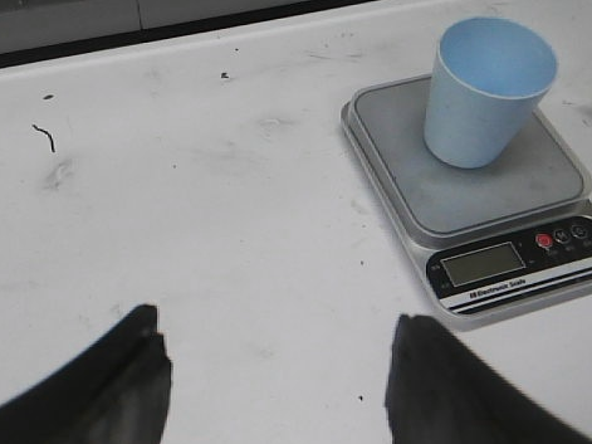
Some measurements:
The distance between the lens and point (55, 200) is 45 centimetres.
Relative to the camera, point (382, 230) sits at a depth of 45 centimetres.
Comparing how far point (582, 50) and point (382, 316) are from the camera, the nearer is point (382, 316).
